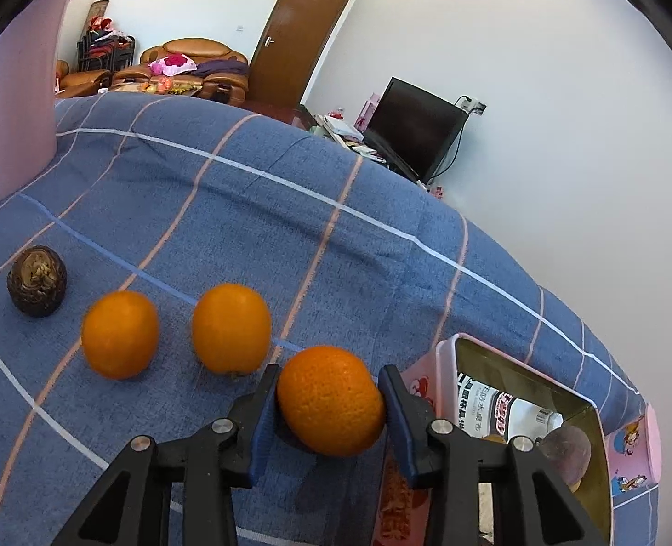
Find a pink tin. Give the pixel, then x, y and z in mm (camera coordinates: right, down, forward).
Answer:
(446, 355), at (49, 36, 115)

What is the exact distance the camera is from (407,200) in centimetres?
18.1

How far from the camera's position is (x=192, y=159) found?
0.159 m

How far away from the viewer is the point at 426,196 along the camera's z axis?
18.9 cm

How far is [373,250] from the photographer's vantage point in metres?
0.167

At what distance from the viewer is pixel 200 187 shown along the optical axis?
0.159 meters

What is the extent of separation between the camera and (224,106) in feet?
0.592

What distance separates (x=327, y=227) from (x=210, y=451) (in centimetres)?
13.3

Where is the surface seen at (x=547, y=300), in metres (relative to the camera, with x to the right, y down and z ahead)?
(0.179, 0.018, 0.190)

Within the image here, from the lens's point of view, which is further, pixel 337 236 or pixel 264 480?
pixel 337 236

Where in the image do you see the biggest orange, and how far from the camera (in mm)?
(331, 399), 85 mm

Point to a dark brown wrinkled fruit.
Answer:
(37,281)

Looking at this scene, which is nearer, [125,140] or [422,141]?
[125,140]

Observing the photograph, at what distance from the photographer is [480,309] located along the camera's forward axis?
0.175 meters

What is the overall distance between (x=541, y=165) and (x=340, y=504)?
1.301 metres

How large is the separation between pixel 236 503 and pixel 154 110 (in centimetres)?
25.9

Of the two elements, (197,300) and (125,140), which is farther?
(125,140)

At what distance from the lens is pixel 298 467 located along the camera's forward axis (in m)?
0.096

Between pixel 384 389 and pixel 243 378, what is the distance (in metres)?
0.062

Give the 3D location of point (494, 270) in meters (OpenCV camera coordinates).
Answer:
(0.116, -0.004, 0.183)
